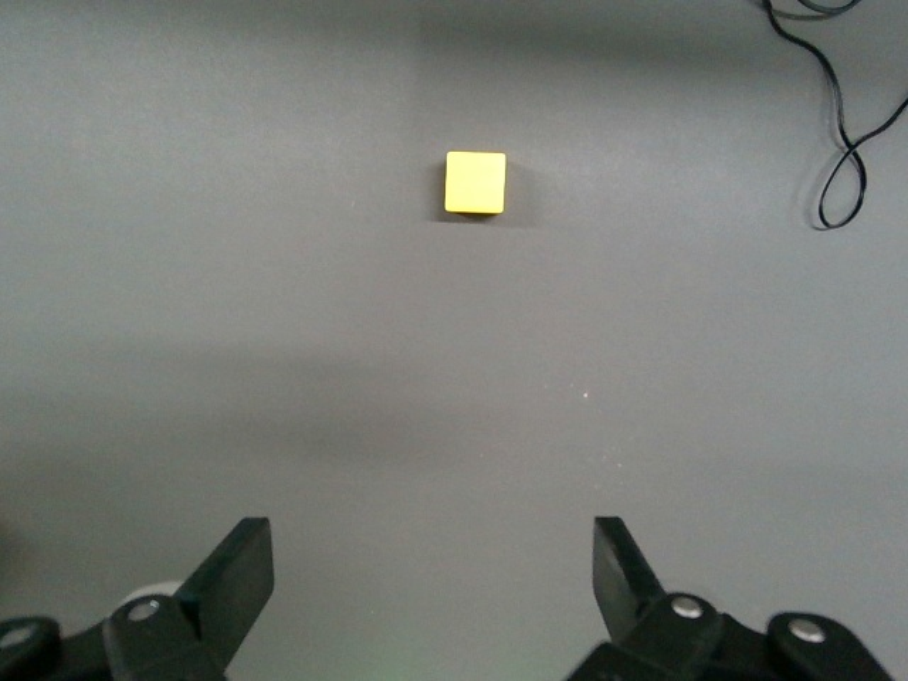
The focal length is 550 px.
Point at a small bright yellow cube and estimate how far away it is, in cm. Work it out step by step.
Pixel: (473, 185)
Endpoints: (475, 151), (475, 216)
Apparent span = 216 - 151 = 65 px
Real span: about 5.4 cm
Distance = focal length * real span / apparent span = 550 * 5.4 / 65 = 45.7 cm
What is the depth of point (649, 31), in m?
0.49
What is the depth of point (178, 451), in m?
0.59
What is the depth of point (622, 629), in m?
0.12
